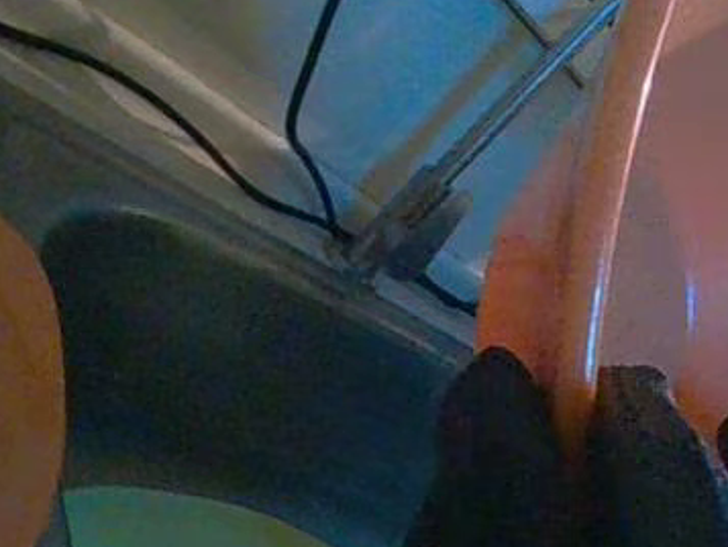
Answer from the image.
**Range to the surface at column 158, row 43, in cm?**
about 50 centimetres

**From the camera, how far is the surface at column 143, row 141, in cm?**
about 47 centimetres

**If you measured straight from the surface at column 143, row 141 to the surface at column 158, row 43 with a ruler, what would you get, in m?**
about 0.07 metres

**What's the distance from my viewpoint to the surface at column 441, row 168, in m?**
about 0.54 metres

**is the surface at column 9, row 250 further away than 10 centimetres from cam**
yes

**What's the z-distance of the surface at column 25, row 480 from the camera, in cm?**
about 21 centimetres

